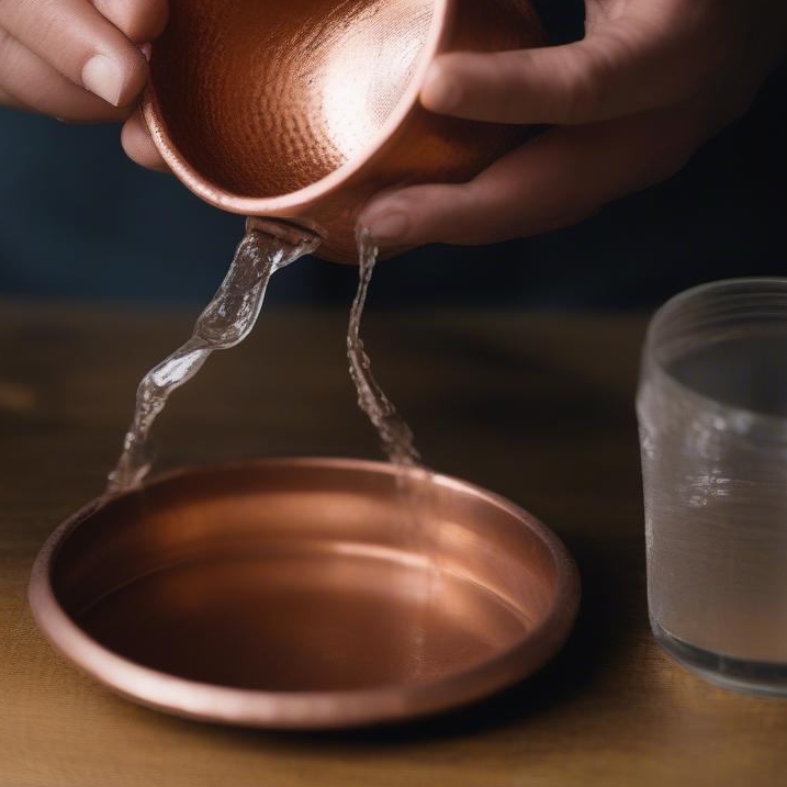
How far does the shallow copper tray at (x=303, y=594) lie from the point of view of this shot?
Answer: It's roughly 56.1 centimeters from the lens.
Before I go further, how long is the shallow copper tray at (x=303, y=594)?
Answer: 14.5 centimeters.
